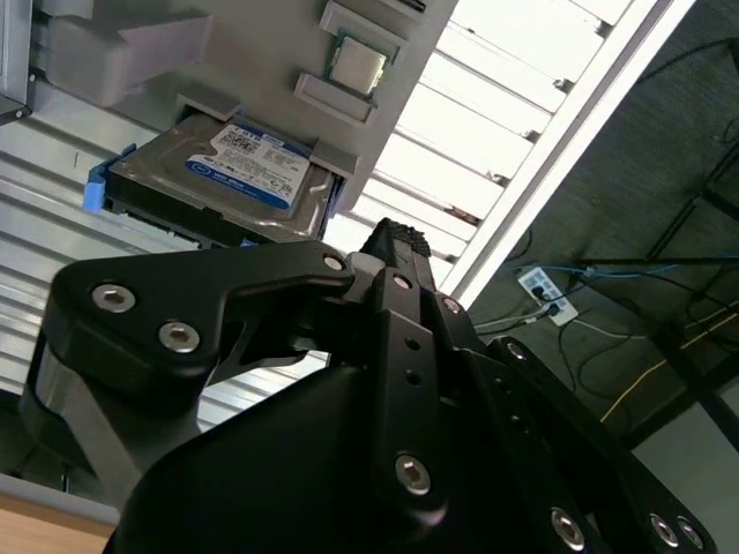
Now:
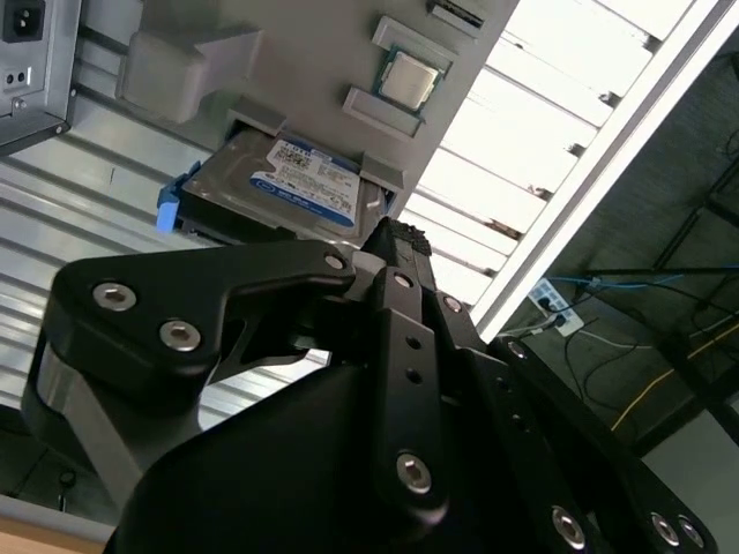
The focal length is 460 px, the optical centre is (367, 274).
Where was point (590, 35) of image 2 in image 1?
[540, 19]
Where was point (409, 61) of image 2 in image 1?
[357, 47]
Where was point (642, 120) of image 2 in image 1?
[596, 106]
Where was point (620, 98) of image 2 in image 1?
[573, 84]
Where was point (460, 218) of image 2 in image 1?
[418, 204]
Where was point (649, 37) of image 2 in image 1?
[601, 22]
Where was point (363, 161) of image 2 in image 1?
[315, 146]
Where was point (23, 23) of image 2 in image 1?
out of view
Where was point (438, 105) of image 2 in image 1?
[389, 90]
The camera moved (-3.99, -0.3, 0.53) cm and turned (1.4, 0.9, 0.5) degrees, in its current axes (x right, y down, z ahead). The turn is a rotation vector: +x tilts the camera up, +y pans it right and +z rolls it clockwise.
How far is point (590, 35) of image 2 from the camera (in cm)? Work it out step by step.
In image 1: (540, 19)
Lens distortion: small
With the camera's turn undone = (540, 19) rotated by (-1.4, -0.9, -0.5) degrees = (527, 33)
Parallax in x = 527 − 590 = -63 px
Pixels from centre = 527 − 367 = 160 px
Depth = (focal length × move right − pixels from centre × move ahead) / parallax = (460 × (-3.99) − 160 × 0.53) / (-63) = (-1835.4 − 84.8) / (-63) = -1920.2 / (-63) = 30.5 cm
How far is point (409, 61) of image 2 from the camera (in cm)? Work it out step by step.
In image 1: (357, 47)
Lens distortion: small
With the camera's turn undone = (357, 47) rotated by (-1.4, -0.9, -0.5) degrees = (348, 61)
Parallax in x = 348 − 409 = -61 px
Pixels from centre = 348 − 367 = -19 px
Depth = (focal length × move right − pixels from centre × move ahead) / parallax = (460 × (-3.99) − (-19) × 0.53) / (-61) = (-1835.4 − (-10.07)) / (-61) = -1825.33 / (-61) = 29.9 cm
